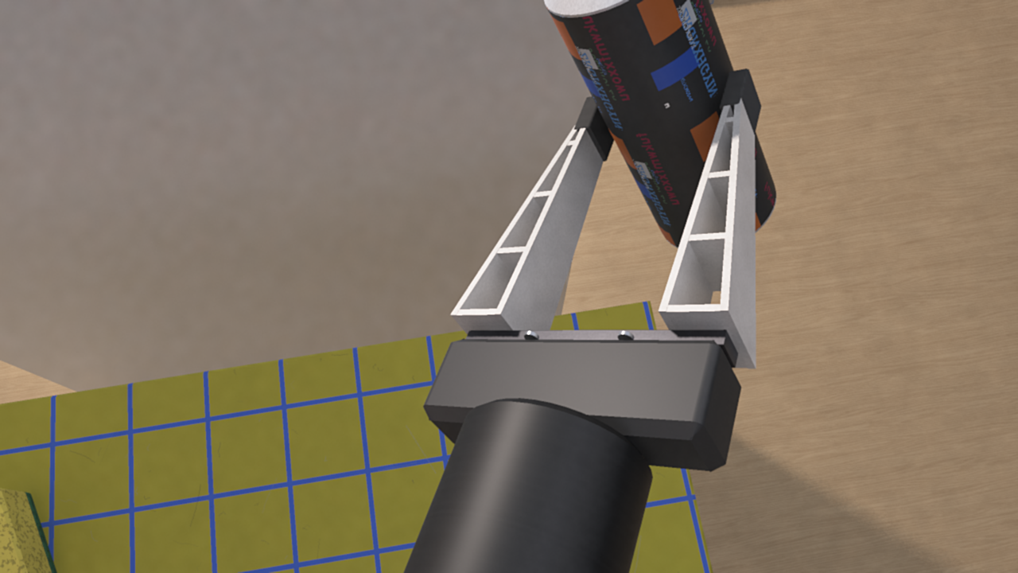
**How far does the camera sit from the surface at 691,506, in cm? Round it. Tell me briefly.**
In this image, the depth of the surface at 691,506 is roughly 56 centimetres.

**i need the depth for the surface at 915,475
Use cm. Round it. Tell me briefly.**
The surface at 915,475 has a depth from the camera of 137 centimetres.

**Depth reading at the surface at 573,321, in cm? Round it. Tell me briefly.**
The surface at 573,321 appears at a camera distance of 61 centimetres.

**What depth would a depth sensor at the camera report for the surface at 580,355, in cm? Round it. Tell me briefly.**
Seen from the camera, the surface at 580,355 lies at a depth of 25 centimetres.

